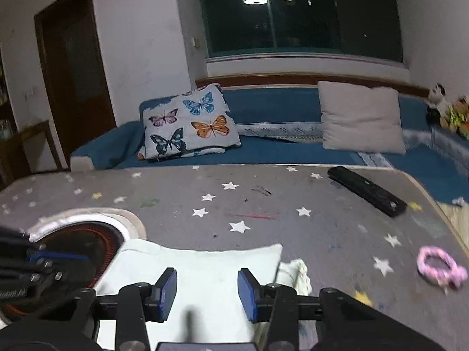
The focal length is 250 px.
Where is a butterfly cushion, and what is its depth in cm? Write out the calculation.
Location: (194, 124)
Opposite edges: (144, 142), (229, 114)
Size in the image = sqrt((229 - 144)^2 + (142 - 114)^2) = 89 px
Actual size: about 58.7 cm
Depth = focal length * actual size / size in the image = 250 * 58.7 / 89 = 164.9 cm
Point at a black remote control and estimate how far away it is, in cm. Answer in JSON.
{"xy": [366, 189], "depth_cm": 34.8}
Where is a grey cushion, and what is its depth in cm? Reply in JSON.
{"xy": [360, 118], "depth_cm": 133.0}
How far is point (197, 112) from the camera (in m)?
1.586
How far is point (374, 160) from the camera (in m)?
1.236
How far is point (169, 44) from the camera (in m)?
1.683
